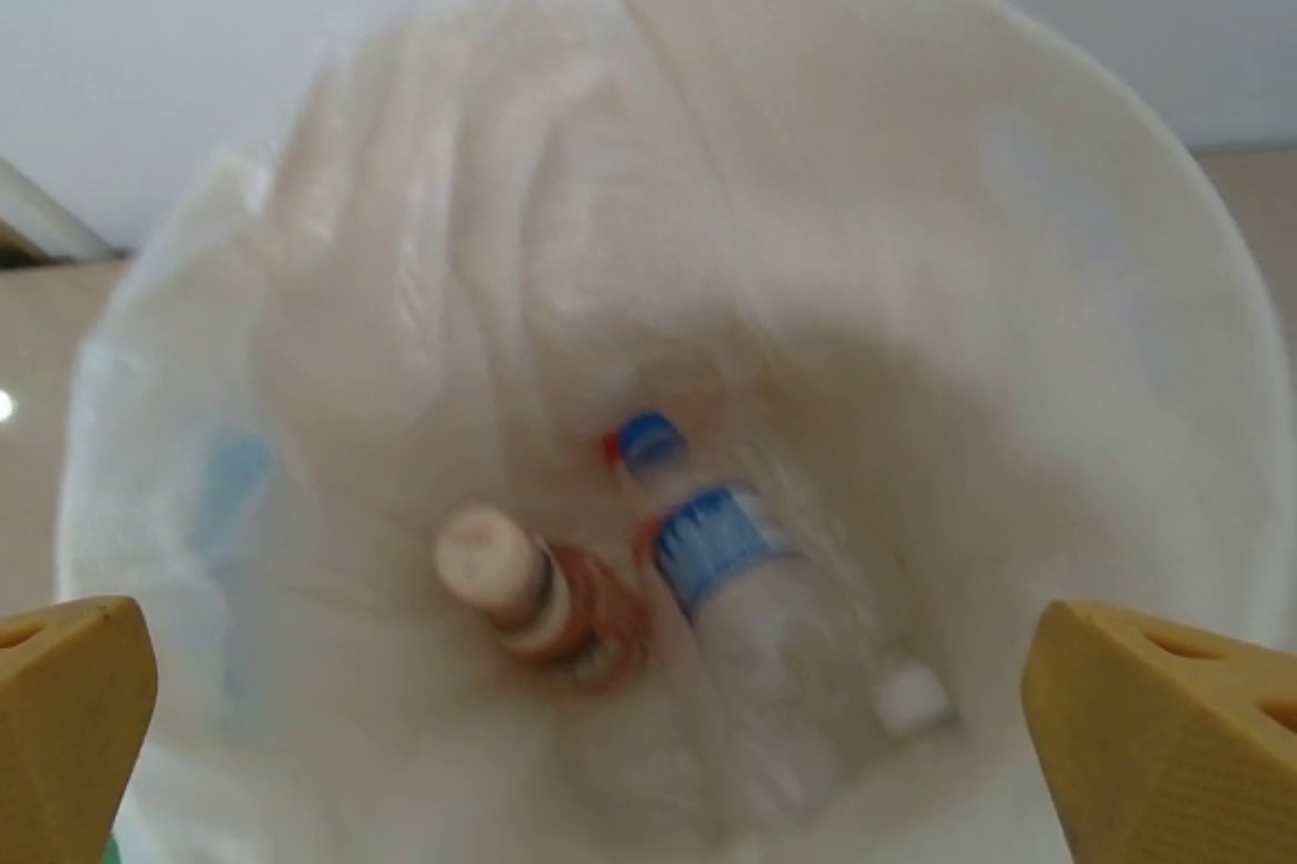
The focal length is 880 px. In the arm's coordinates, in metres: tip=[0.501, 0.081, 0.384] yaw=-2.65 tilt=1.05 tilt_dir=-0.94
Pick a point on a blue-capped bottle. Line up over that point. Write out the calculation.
Blue-capped bottle: at (816, 691)
Where the gripper would land: (775, 820)
Offset right in the picture ~ 0.024 m
Offset up in the picture ~ 0.051 m
Picture right, in the arm's axes = (cos(yaw), sin(yaw)) = (cos(-2.65), sin(-2.65)) = (-0.882, -0.472)
Picture up, in the arm's axes = (-sin(yaw), cos(yaw)) = (0.472, -0.882)
Move = offset right * picture right + offset up * picture up = 0.024 * (-0.882, -0.472) + 0.051 * (0.472, -0.882) = (0.003, -0.056) m
Goal = tip + move = (0.501, 0.081) + (0.003, -0.056) = (0.504, 0.025) m
Length of the move = sqrt(0.003**2 + (-0.056)**2) = 0.056 m
Lined up before moving (within 0.02 m)? 0.056 >= 0.02, so no
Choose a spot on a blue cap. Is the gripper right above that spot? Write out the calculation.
Blue cap: at (647, 440)
Where the gripper would land: (775, 820)
Offset right in the picture ~ -0.044 m
Offset up in the picture ~ 0.166 m
Picture right, in the arm's axes = (cos(yaw), sin(yaw)) = (cos(-2.65), sin(-2.65)) = (-0.882, -0.472)
Picture up, in the arm's axes = (-sin(yaw), cos(yaw)) = (0.472, -0.882)
Move = offset right * picture right + offset up * picture up = -0.044 * (-0.882, -0.472) + 0.166 * (0.472, -0.882) = (0.117, -0.126) m
Goal = tip + move = (0.501, 0.081) + (0.117, -0.126) = (0.618, -0.045) m
Length of the move = sqrt(0.117**2 + (-0.126)**2) = 0.172 m
Lined up (within 0.02 m)? 0.172 >= 0.02, so no
